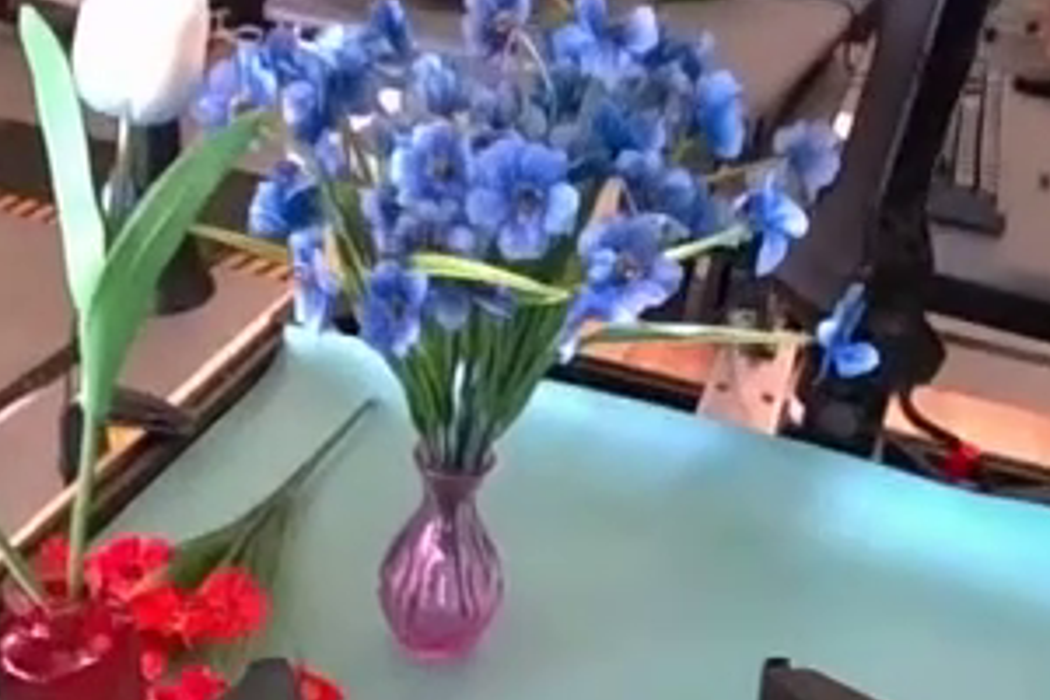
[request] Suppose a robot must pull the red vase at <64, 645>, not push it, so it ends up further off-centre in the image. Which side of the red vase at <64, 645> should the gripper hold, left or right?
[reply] left
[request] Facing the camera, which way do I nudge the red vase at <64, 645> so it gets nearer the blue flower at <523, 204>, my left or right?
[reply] left
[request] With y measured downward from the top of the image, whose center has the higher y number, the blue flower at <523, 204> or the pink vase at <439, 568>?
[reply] the pink vase
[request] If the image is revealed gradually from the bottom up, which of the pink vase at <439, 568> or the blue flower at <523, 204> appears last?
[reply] the blue flower
